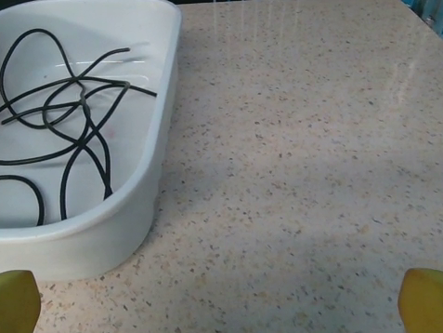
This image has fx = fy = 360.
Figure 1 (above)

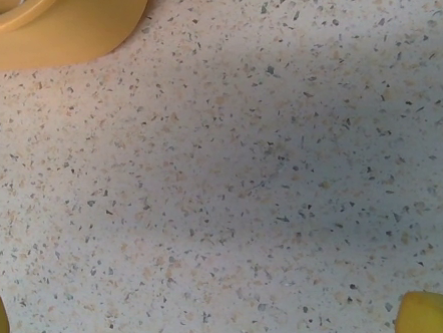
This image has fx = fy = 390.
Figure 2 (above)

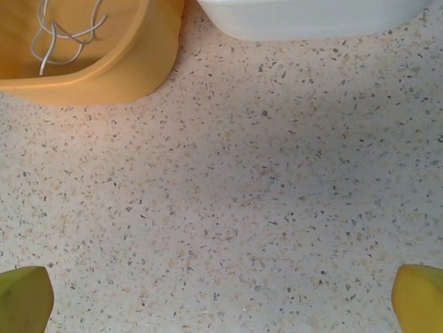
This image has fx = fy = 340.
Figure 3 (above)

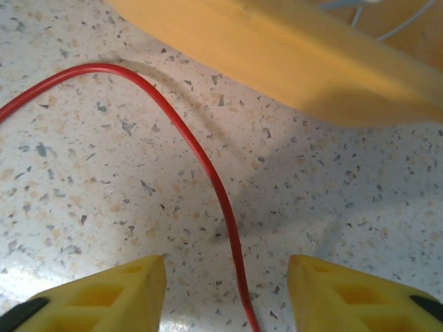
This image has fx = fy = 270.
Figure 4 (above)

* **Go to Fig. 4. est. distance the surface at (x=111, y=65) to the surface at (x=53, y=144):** 3.6 cm
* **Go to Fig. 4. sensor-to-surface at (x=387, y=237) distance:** 11.4 cm
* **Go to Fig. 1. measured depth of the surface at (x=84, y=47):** 33.1 cm
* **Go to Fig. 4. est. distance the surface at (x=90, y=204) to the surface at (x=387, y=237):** 12.1 cm
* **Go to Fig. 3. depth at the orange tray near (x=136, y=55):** 18.9 cm
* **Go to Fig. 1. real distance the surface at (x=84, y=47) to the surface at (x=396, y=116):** 27.9 cm
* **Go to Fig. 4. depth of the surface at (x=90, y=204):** 10.0 cm
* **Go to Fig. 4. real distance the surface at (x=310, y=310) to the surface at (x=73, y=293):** 6.1 cm
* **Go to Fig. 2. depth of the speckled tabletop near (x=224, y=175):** 18.2 cm
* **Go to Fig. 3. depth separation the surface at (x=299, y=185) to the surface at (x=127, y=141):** 3.8 cm
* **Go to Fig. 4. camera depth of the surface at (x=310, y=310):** 7.1 cm
